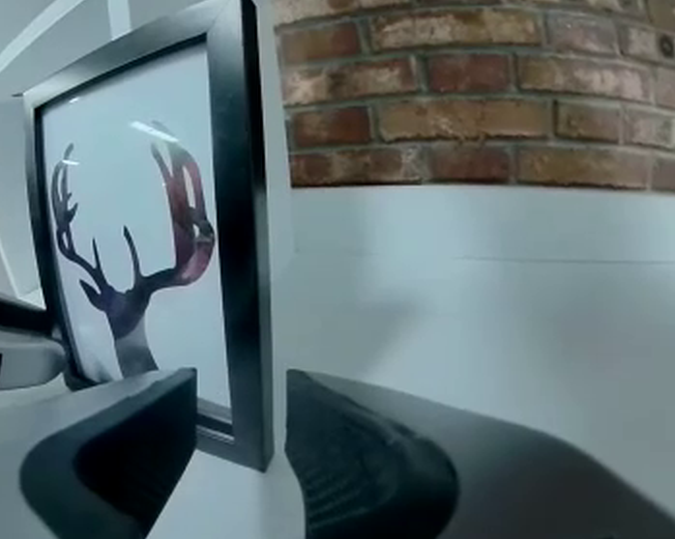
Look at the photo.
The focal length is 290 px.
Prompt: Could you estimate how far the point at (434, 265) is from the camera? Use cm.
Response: 32.7

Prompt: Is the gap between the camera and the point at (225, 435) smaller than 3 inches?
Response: no

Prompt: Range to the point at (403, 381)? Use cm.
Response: 18.6

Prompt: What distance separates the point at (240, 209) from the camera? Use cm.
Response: 9.3

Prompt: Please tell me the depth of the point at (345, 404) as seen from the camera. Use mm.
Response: 86

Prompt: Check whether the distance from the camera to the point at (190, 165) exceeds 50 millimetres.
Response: yes

